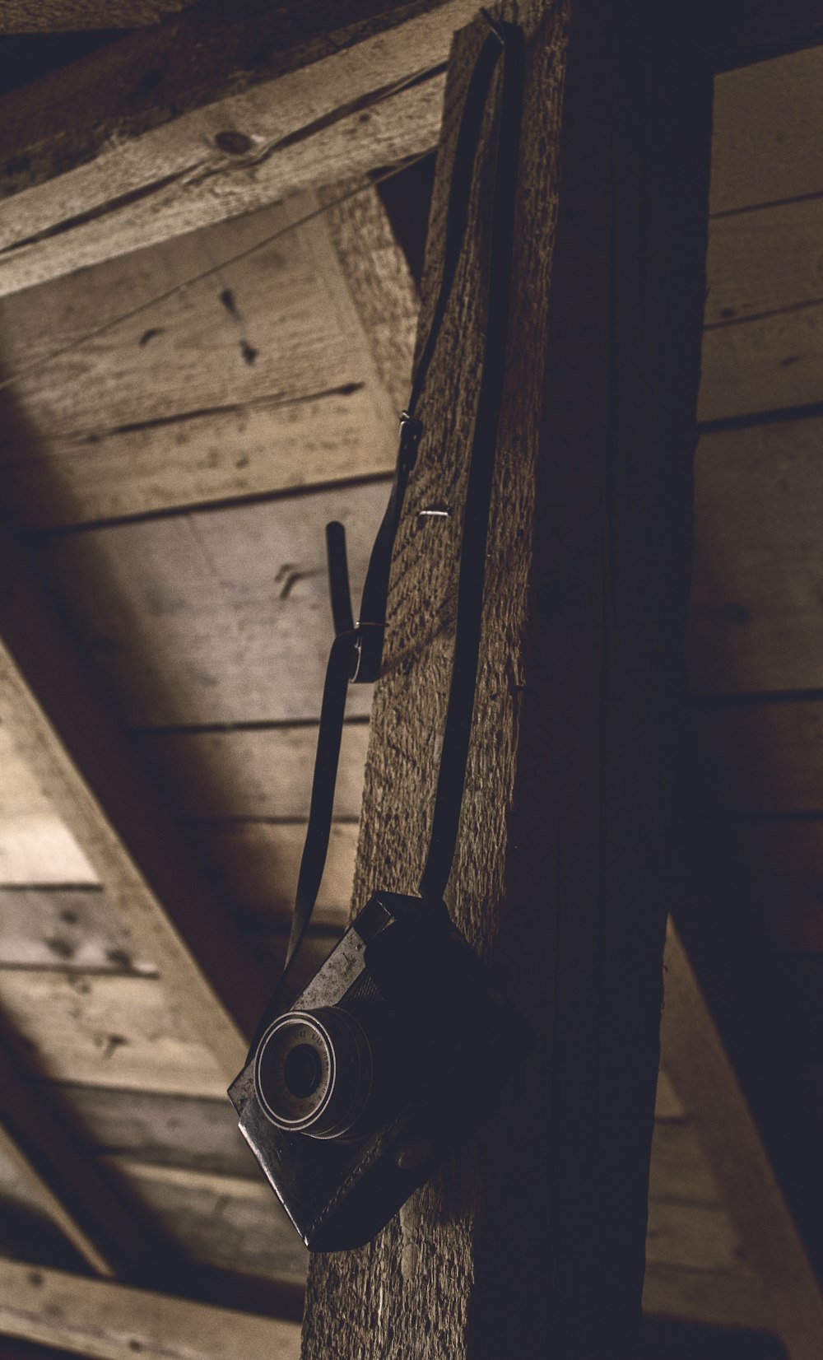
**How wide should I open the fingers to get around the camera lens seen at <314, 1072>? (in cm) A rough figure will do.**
Approximately 5 centimetres.

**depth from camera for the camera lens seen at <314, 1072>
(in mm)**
Close to 488 millimetres.

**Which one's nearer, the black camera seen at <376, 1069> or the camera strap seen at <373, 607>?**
Going with the black camera.

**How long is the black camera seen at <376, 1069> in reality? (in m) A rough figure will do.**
close to 0.13 metres

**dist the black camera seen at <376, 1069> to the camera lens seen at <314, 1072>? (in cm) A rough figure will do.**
That's roughly 2 centimetres.

